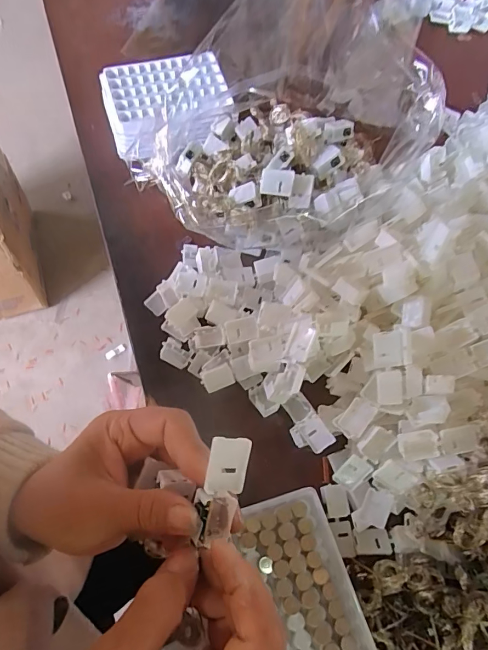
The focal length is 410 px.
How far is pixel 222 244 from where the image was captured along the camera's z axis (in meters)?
0.420

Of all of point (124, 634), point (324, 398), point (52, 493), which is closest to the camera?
point (124, 634)

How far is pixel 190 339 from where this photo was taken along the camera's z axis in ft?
1.196

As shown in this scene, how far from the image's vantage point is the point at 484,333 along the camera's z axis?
0.326 metres

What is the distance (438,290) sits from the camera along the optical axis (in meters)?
0.351

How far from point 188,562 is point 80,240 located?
1.321 metres

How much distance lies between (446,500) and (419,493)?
0.020 meters

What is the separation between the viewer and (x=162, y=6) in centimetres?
62.8

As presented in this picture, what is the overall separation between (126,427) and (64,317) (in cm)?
104.9

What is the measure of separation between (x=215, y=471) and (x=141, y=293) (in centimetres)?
24.4

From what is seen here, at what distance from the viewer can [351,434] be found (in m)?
0.316

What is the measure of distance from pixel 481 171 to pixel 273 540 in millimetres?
369

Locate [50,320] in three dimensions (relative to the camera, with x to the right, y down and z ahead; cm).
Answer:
(-55.6, 0.5, 114.6)

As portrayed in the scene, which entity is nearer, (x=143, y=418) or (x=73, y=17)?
(x=143, y=418)

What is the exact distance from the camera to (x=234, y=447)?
187 mm

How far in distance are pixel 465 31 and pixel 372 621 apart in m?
0.721

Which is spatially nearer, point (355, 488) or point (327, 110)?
point (355, 488)

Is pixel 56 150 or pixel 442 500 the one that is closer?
pixel 442 500

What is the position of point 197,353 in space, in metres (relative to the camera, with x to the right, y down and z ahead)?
(-0.043, 0.031, 0.361)

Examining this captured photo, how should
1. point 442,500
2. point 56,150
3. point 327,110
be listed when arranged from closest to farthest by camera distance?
point 442,500 → point 327,110 → point 56,150

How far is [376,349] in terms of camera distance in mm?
323

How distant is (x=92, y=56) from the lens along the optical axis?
52.9cm

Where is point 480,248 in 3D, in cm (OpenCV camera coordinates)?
(19.2, -5.5, 37.1)
